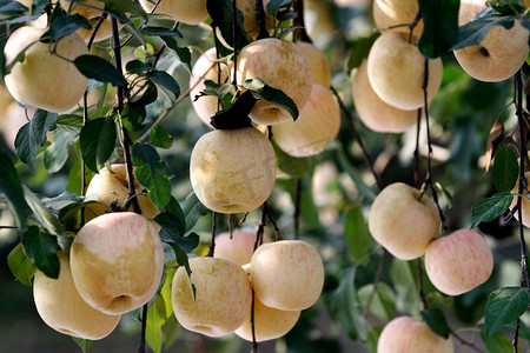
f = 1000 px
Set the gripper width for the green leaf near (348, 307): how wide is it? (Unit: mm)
Roughly 37 mm
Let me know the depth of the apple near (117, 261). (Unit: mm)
Roughly 792 mm
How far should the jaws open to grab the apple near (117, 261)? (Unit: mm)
Roughly 81 mm
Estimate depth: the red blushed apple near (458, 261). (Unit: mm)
Roughly 994 mm
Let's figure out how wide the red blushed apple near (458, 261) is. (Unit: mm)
Roughly 67 mm
